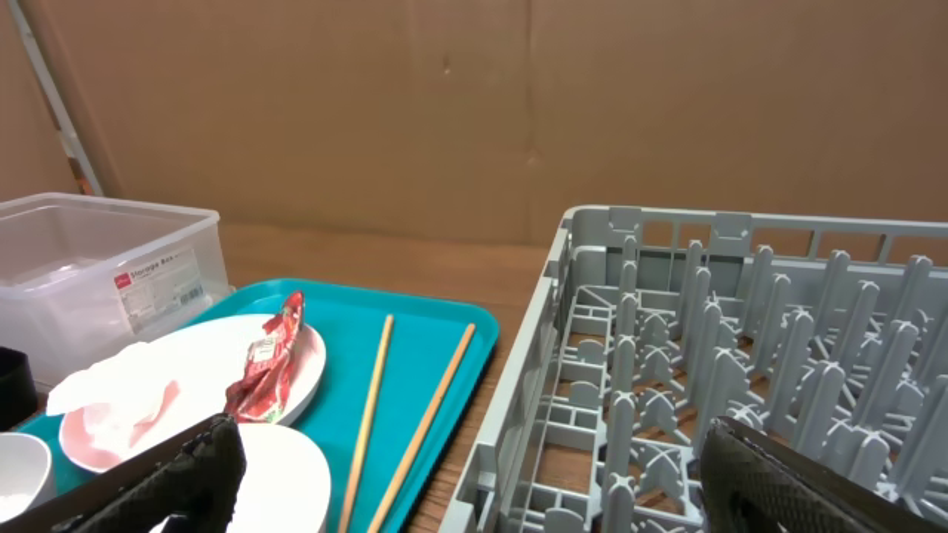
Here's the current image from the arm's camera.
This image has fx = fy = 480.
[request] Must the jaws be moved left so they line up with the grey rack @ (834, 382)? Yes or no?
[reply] No
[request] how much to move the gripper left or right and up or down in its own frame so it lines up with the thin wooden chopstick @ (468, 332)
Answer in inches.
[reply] Shift 0.1 inches to the left and 6.7 inches down.
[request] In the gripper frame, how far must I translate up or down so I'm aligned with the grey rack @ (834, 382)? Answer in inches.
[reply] The TCP, moving up or down in the end effector's frame to center on the grey rack @ (834, 382), needs to go 3.8 inches down.
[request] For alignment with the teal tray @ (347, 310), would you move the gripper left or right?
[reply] Left, no doubt.
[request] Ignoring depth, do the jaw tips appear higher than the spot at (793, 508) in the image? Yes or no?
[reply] Yes.
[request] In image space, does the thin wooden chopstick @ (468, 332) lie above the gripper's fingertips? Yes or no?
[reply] Yes.
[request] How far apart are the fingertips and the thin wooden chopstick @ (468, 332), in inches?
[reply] approx 13.7 inches
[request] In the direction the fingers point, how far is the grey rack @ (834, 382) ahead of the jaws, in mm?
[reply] I'd say 142 millimeters.
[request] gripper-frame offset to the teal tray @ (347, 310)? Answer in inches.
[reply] Measured from the fingertips in the tool frame, the teal tray @ (347, 310) lies 5.1 inches to the left, 7.1 inches down and 14.3 inches forward.
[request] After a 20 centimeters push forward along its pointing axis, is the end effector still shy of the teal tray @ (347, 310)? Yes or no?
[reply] Yes
